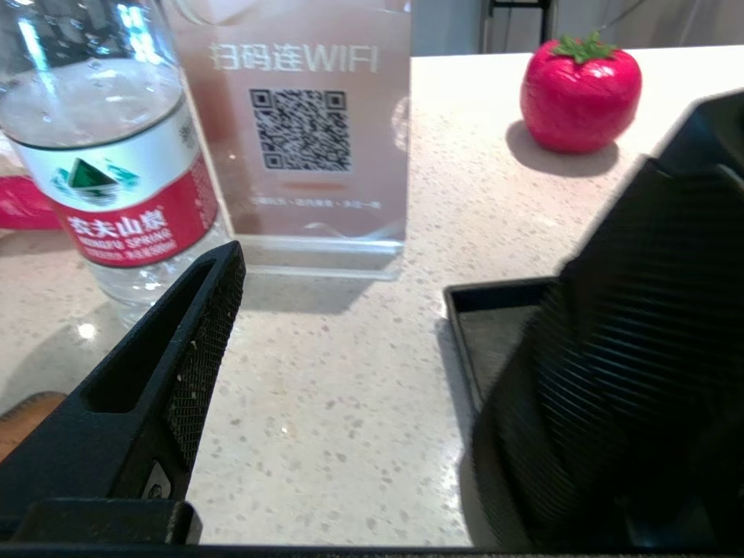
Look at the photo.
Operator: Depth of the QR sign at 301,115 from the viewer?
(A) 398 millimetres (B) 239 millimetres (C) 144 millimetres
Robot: (B)
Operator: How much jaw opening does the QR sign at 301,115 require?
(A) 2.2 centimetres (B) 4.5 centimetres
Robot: (B)
